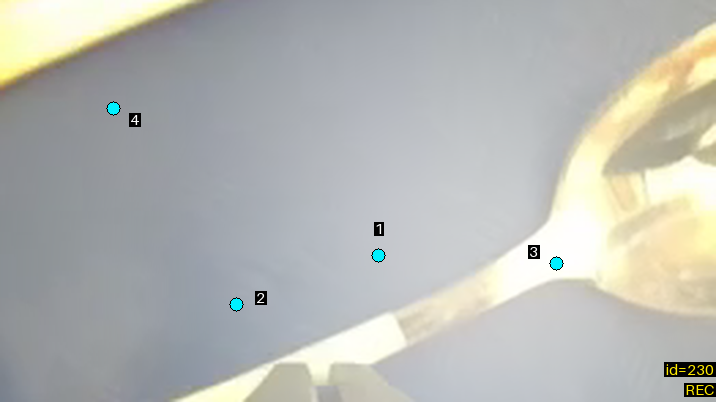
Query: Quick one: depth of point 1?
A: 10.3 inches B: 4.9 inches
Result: B
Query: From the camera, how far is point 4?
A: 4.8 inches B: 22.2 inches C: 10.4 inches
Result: A
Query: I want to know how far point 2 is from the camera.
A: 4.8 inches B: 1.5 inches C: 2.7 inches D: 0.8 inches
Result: A
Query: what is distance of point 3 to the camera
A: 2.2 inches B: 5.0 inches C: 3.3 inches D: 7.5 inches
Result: B
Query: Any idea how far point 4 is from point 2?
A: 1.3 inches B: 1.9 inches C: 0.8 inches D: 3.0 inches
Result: A
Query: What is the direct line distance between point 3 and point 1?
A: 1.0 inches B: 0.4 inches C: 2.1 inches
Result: A
